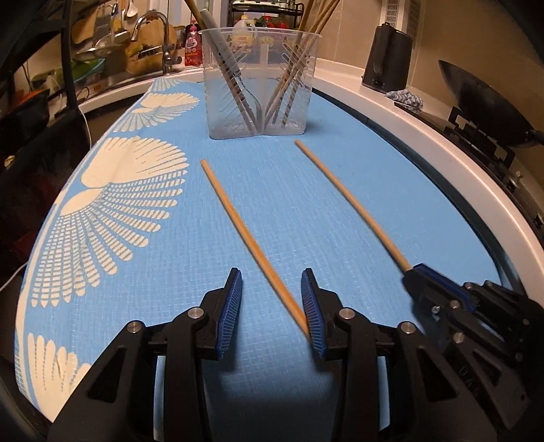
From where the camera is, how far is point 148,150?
23.4 cm

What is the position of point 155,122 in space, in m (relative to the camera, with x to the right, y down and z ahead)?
(-0.209, -0.176, 0.303)

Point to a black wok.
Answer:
[490, 102]

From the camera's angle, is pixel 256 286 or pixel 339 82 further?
pixel 339 82

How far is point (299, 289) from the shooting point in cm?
12.5

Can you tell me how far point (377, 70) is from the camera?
0.448 meters

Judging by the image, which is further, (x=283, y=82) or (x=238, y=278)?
(x=283, y=82)

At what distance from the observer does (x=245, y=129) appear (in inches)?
10.56

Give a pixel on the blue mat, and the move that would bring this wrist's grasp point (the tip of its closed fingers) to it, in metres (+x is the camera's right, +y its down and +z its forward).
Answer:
(340, 153), offset (0.090, -0.124, 0.126)

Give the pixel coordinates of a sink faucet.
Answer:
[166, 42]

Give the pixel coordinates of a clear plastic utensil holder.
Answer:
(260, 85)

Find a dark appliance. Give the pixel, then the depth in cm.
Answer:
[389, 60], 41.1 cm

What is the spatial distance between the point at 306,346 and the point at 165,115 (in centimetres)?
42.7

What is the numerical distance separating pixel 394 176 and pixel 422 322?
189 mm

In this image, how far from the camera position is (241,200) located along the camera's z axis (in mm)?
180

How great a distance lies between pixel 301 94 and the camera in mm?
252

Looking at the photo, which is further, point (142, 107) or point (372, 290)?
point (142, 107)

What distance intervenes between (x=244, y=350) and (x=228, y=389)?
0.025 metres

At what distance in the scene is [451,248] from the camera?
15.7cm

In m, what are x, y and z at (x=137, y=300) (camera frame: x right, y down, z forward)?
(-0.088, 0.052, 0.109)

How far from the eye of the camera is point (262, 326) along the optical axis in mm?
107

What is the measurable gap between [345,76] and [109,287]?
0.984 metres
